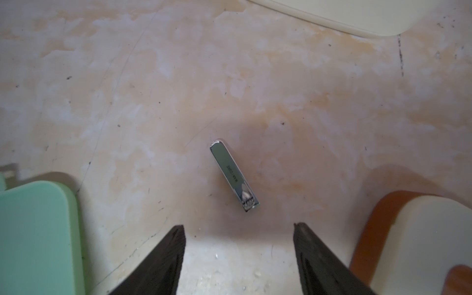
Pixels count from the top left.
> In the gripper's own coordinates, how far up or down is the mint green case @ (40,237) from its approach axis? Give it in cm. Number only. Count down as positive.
2.6
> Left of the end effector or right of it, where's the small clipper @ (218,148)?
left
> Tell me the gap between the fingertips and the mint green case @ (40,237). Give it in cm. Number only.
15.2
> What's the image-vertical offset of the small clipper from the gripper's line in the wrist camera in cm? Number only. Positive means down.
-2.4
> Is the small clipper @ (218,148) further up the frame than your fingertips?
yes
